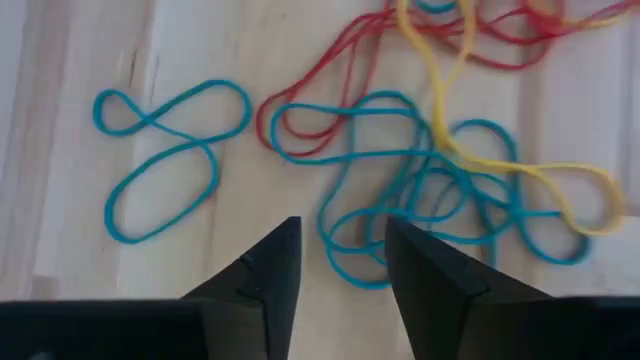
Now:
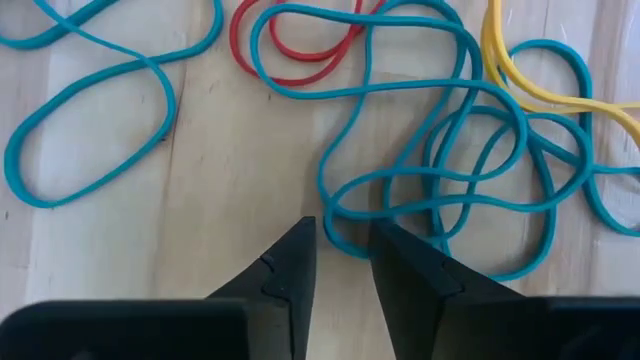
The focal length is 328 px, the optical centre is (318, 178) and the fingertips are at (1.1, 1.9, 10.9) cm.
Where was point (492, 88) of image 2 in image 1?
[441, 156]
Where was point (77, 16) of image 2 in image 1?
[155, 113]
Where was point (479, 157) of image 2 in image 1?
[435, 205]
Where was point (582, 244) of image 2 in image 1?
[521, 269]
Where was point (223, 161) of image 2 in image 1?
[250, 209]
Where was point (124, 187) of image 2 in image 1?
[182, 230]
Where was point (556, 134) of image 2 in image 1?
[491, 187]
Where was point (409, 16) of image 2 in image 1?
[380, 108]
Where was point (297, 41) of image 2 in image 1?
[302, 125]
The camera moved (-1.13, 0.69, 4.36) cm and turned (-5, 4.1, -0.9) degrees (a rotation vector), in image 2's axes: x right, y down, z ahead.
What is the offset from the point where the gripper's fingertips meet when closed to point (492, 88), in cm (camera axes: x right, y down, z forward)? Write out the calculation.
Same point in image 1: (441, 156)
Lens distortion: small
Without the rotation = (441, 156) rotated by (5, -4.1, 0.9) degrees = (416, 130)
Shift in x = 416 - 492 = -76 px
Pixels from centre = 416 - 318 = 98 px
Depth = (focal length * move right - pixels from centre * move ahead) / shift = (328 * (-1.13) - 98 * 4.36) / (-76) = (-370.64 - 427.28) / (-76) = -797.92 / (-76) = 10.5 cm
Right of the camera = (x - centre x) * depth / focal length = (492 - 318) * 10.5 / 328 = 5.6 cm
Down from the camera = (y - centre y) * depth / focal length = (88 - 178) * 10.5 / 328 = -2.9 cm
Offset = (right, down, depth) - fingertips = (5.6, -2.9, 10.5) - (1.1, 1.9, 10.9) = (4.5, -4.8, -0.4) cm
Would the fingertips close on that exact spot? no
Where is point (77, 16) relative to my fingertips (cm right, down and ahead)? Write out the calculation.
Same point in image 1: (155, 113)
Lens distortion: small
Without the rotation = (155, 113) rotated by (5, -4.1, 0.9) degrees = (122, 76)
Shift in y = 76 - 16 = 60 px
Pixels from centre = 76 - 178 = -102 px
Depth = (focal length * move down - pixels from centre * move ahead) / shift = (328 * 0.69 - (-102) * 4.36) / 60 = (226.32 - (-444.72)) / 60 = 671.04 / 60 = 11.2 cm
Right of the camera = (x - centre x) * depth / focal length = (77 - 318) * 11.2 / 328 = -8.2 cm
Down from the camera = (y - centre y) * depth / focal length = (16 - 178) * 11.2 / 328 = -5.5 cm
Offset = (right, down, depth) - fingertips = (-8.2, -5.5, 11.2) - (1.1, 1.9, 10.9) = (-9.3, -7.4, 0.3) cm
Would the fingertips close on that exact spot? no
